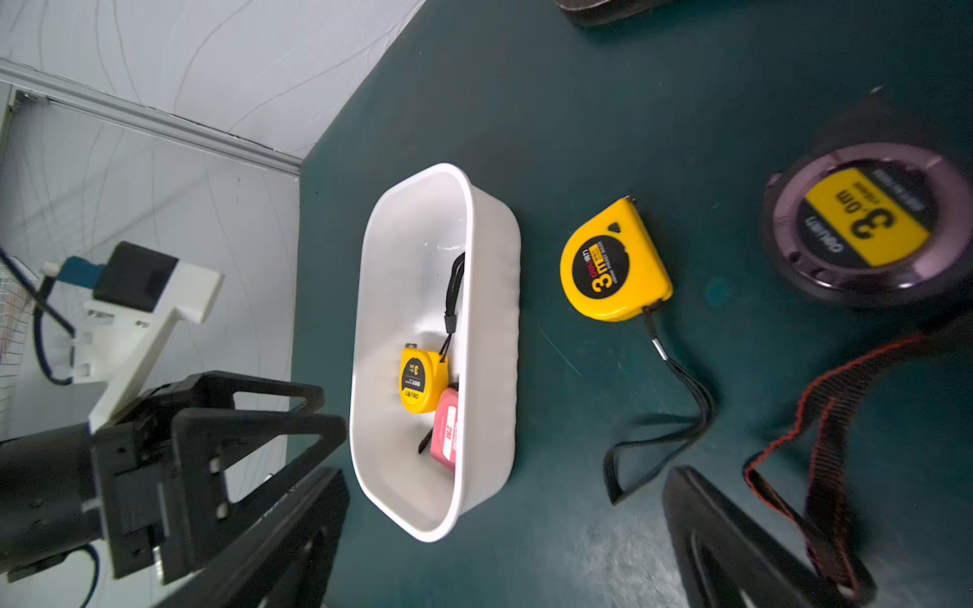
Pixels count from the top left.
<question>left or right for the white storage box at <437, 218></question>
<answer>left</answer>
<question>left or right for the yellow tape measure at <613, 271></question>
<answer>right</answer>
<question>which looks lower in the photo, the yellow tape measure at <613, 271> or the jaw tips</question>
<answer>the jaw tips</answer>
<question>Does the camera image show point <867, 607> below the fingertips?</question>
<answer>yes</answer>
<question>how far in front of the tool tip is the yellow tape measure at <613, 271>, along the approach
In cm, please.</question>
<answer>11.8 cm</answer>
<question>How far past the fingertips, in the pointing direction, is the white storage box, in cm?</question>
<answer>28.2 cm</answer>
